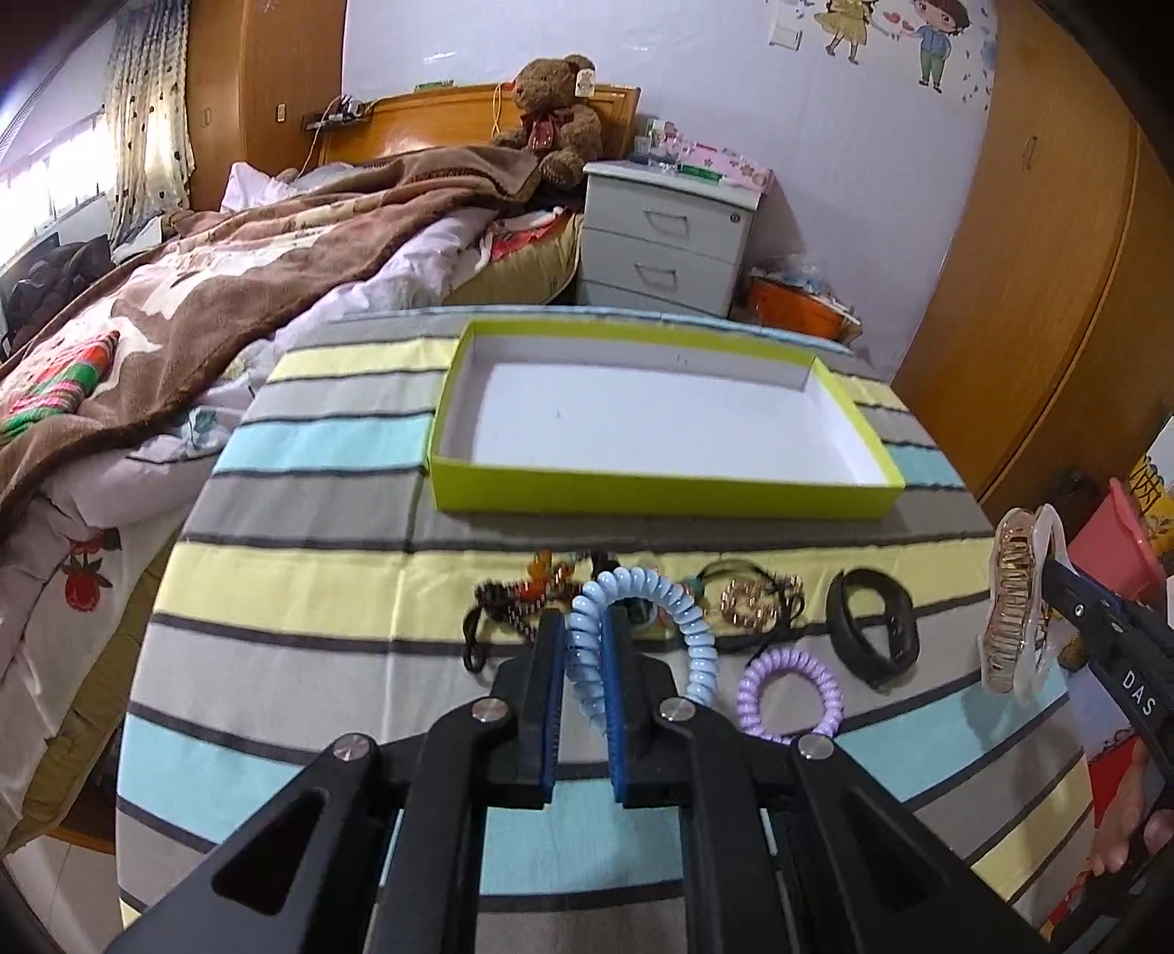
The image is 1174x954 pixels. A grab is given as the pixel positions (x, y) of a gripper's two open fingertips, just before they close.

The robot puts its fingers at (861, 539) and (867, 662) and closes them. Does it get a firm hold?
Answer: No

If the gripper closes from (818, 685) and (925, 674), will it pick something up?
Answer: No

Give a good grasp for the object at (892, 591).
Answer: [[821, 563], [912, 688]]

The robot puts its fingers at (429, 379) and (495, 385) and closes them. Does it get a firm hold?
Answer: Yes

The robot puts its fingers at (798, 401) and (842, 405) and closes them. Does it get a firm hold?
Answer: Yes

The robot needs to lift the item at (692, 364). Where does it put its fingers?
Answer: [[415, 400], [500, 402]]

